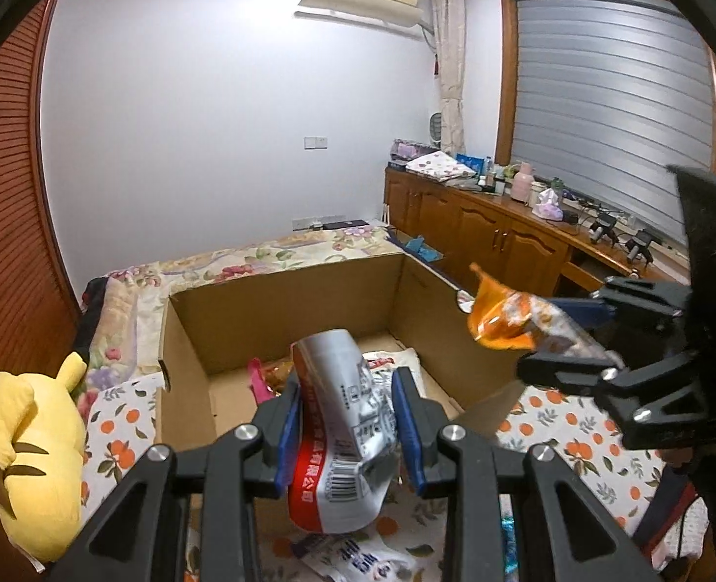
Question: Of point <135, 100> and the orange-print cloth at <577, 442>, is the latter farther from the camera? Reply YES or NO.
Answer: NO

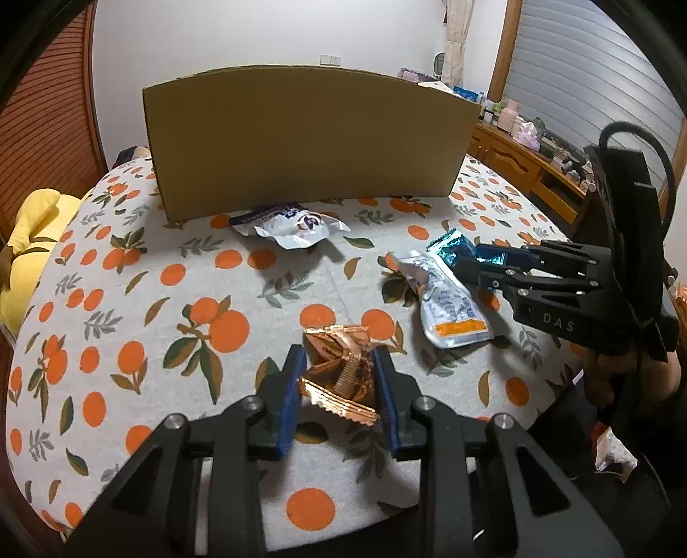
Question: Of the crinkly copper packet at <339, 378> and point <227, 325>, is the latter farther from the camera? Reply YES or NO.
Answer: YES

